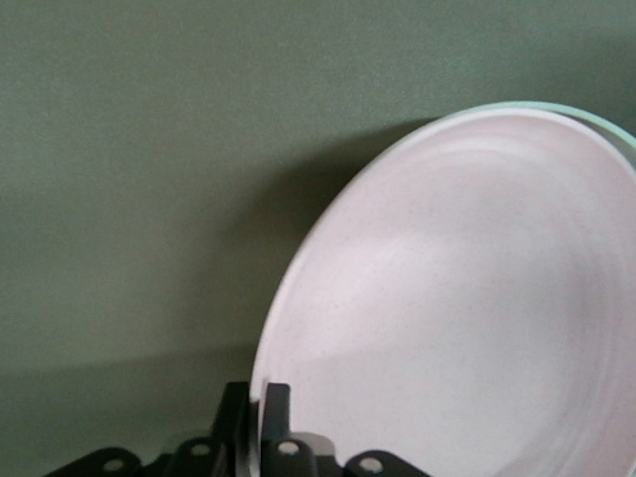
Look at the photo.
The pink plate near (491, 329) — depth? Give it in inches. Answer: approx. 8.1 in
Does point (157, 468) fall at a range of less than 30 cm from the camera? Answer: yes
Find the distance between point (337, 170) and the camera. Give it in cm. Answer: approx. 19.6 cm
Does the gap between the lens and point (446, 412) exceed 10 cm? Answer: yes
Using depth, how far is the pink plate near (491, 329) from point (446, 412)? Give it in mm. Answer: approx. 38 mm
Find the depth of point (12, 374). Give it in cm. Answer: approx. 17.4 cm
